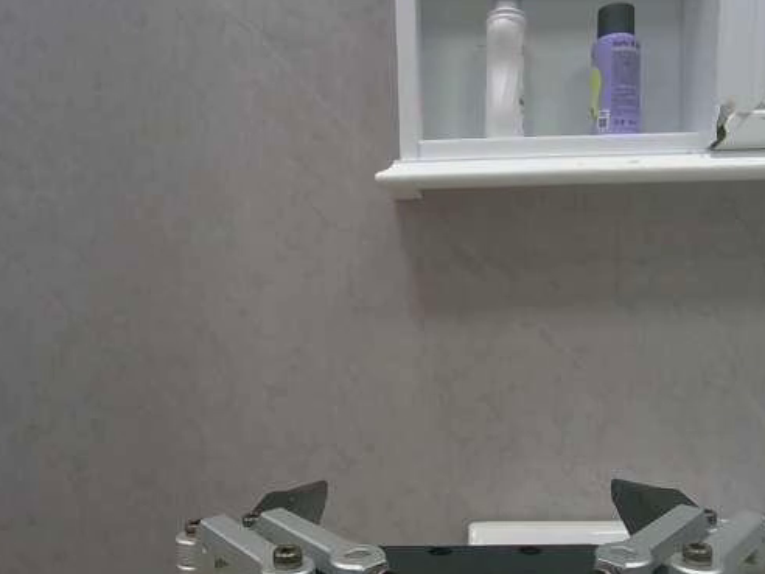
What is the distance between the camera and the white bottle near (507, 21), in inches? Approx. 22.0 inches.
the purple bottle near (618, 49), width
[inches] Approx. 1.7 inches.
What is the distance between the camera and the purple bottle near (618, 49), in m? Approx. 0.555 metres.
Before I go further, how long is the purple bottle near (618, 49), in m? Approx. 0.119 metres.
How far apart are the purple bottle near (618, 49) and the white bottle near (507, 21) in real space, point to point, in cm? Approx. 10.4 centimetres.
